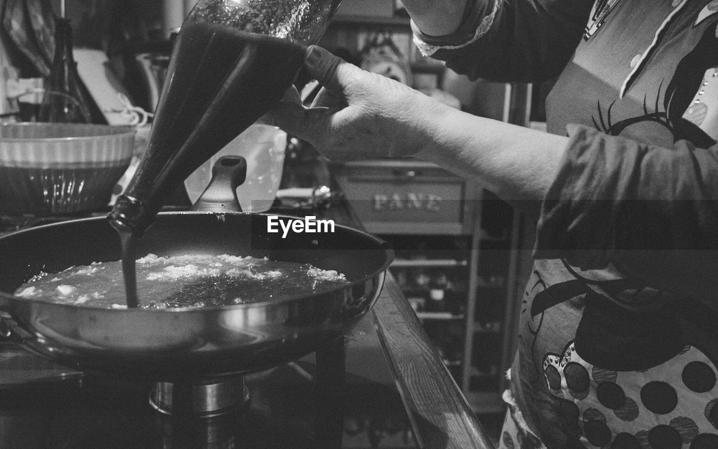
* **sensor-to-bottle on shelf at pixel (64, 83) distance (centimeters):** 173.2
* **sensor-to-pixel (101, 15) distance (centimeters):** 228.8
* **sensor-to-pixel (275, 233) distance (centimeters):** 108.0
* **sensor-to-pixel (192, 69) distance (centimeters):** 84.7
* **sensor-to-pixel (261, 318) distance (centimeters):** 75.3
